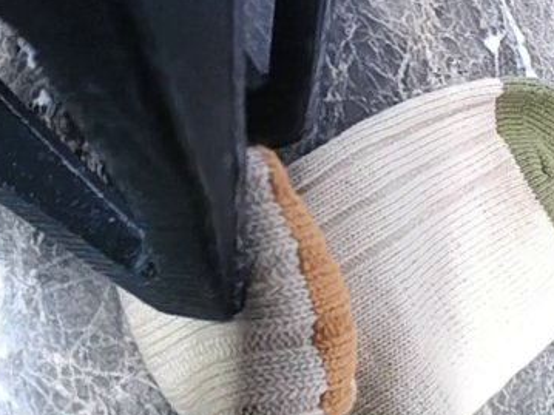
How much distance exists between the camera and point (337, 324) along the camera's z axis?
0.259ft

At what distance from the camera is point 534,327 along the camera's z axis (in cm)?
13.0

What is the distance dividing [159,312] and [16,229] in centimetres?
4.5

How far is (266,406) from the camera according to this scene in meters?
0.074

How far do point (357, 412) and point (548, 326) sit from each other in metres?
0.062

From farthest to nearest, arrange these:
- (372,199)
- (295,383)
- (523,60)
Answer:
1. (523,60)
2. (372,199)
3. (295,383)

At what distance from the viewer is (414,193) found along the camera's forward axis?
0.421 feet

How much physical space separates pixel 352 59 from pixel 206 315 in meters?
0.089

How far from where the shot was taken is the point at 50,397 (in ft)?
0.327

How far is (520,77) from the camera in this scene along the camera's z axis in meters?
0.147

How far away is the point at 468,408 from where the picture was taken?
0.120 meters

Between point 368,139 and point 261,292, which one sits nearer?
point 261,292

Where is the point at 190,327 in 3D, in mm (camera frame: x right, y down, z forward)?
(-13, 19, 80)

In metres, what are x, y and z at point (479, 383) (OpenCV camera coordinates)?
(0.051, 0.045, 0.122)

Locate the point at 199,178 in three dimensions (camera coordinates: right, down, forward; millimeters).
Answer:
(-6, -2, 42)

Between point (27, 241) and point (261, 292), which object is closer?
point (261, 292)

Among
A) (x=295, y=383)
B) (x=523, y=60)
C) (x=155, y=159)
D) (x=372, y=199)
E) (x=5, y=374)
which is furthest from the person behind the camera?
(x=523, y=60)

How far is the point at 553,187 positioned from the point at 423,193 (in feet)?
0.150

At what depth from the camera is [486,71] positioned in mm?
149

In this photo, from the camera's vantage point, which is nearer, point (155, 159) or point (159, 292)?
point (155, 159)

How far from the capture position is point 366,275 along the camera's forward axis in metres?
0.118

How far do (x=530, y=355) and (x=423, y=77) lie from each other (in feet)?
0.271
